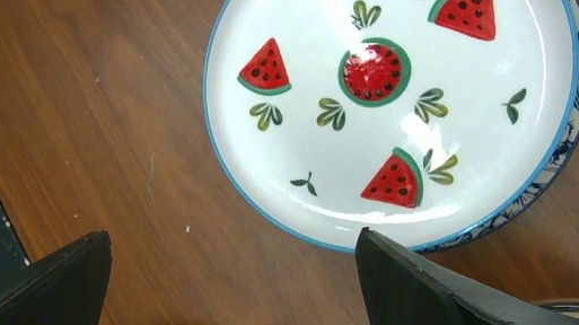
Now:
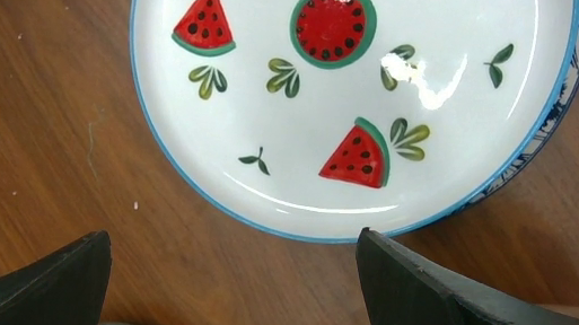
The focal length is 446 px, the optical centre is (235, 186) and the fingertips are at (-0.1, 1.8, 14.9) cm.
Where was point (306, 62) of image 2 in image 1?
[351, 101]
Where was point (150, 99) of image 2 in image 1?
[216, 128]
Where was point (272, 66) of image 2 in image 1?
[322, 104]
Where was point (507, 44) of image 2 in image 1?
[521, 89]
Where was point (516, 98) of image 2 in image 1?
[530, 134]
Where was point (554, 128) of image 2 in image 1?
[565, 161]
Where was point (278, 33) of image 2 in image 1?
[328, 77]
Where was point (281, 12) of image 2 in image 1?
[331, 61]
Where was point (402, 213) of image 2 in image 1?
[430, 230]
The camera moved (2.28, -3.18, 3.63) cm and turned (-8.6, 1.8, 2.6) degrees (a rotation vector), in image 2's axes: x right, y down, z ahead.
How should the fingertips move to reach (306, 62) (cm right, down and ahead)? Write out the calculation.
Same point in image 1: (351, 101)
Lens distortion: small
Without the rotation = (351, 101) rotated by (8.6, -1.8, -2.6) degrees = (335, 25)
Disparity in y = 25 − 62 = -37 px
Pixels from centre = 25 − 186 = -161 px
Depth = (focal length × move down − pixels from centre × move ahead) / disparity = (446 × (-3.18) − (-161) × 3.63) / (-37) = (-1418.28 − (-584.43)) / (-37) = -833.85 / (-37) = 22.5 cm
Right of the camera = (x − centre x) × depth / focal length = (306 − 235) × 22.5 / 446 = 3.6 cm
Down from the camera = (y − centre y) × depth / focal length = (62 − 186) × 22.5 / 446 = -6.3 cm
Offset = (right, down, depth) − fingertips = (3.6, -6.3, 22.5) − (-0.1, 1.8, 14.9) = (3.7, -8.1, 7.6) cm
Is that point where the fingertips would close? no
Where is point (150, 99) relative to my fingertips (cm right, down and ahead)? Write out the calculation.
Same point in image 1: (216, 128)
Lens distortion: small
Without the rotation = (216, 128) rotated by (8.6, -1.8, -2.6) degrees = (197, 59)
Disparity in x = 197 − 150 = 47 px
Pixels from centre = 197 − 235 = -38 px
Depth = (focal length × move right − pixels from centre × move ahead) / disparity = (446 × 2.28 − (-38) × 3.63) / 47 = (1016.88 − (-137.94)) / 47 = 1154.82 / 47 = 24.6 cm
Right of the camera = (x − centre x) × depth / focal length = (150 − 235) × 24.6 / 446 = -4.7 cm
Down from the camera = (y − centre y) × depth / focal length = (99 − 186) × 24.6 / 446 = -4.8 cm
Offset = (right, down, depth) − fingertips = (-4.7, -4.8, 24.6) − (-0.1, 1.8, 14.9) = (-4.6, -6.6, 9.7) cm
Is that point where the fingertips would close? no
